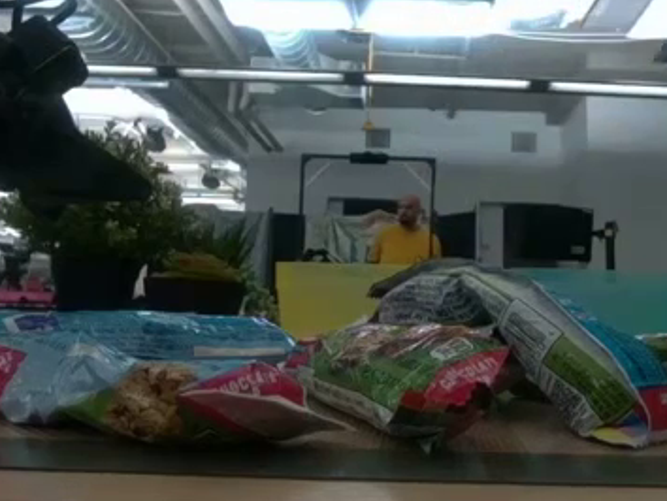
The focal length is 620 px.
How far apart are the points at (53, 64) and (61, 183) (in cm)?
9.1
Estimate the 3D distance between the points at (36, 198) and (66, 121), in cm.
6.0
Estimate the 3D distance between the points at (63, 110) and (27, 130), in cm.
2.7
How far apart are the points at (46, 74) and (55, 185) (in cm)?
8.5
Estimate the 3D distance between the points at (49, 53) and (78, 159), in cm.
7.4
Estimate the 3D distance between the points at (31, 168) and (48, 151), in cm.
1.9
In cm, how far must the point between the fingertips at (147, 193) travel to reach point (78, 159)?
4.7
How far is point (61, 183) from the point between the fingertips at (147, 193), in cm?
5.2
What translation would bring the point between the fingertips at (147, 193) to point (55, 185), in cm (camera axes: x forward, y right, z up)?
-2.9, -4.7, 0.2
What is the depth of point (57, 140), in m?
0.40
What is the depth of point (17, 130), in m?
0.38
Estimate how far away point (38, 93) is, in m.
0.43
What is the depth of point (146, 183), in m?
0.42
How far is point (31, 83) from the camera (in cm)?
41.6
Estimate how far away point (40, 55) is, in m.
0.41
